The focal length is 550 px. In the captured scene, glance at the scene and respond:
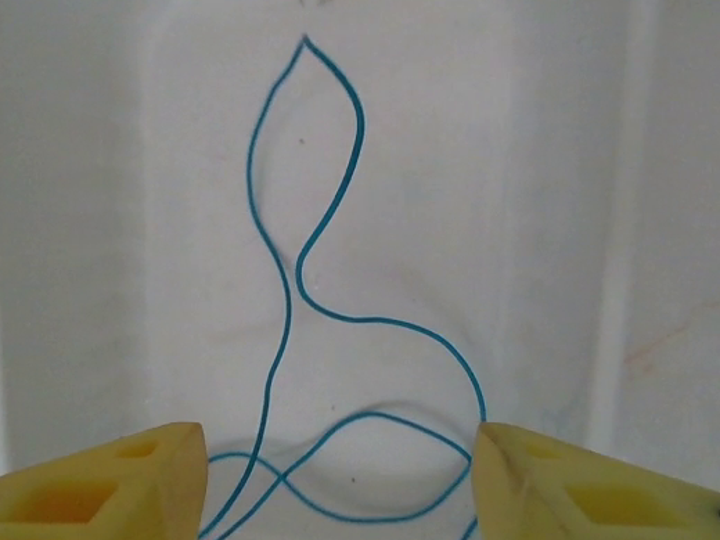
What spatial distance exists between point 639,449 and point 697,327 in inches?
1.85

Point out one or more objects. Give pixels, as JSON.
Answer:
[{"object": "lone blue wire", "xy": [309, 241]}]

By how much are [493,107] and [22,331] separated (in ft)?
0.521

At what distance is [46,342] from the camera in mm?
161

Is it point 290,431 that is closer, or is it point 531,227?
point 531,227

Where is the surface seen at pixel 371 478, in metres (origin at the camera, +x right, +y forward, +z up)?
(0.004, 0.205, -0.078)

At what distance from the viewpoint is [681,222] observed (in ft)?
0.594

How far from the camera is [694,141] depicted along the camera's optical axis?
17.7cm

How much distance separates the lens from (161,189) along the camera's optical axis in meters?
0.192

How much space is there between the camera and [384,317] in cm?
19.4

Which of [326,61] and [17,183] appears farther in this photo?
[326,61]

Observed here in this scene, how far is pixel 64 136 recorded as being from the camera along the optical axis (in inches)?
6.35

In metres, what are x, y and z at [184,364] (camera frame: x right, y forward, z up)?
(-0.066, 0.204, -0.036)

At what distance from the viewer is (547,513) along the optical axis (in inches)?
2.58

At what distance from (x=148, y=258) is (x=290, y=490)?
10.3 centimetres

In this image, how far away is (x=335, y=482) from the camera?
0.679 feet

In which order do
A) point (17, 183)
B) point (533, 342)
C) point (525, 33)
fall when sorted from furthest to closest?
point (533, 342)
point (525, 33)
point (17, 183)

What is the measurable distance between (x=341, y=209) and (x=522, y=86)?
7.1 centimetres
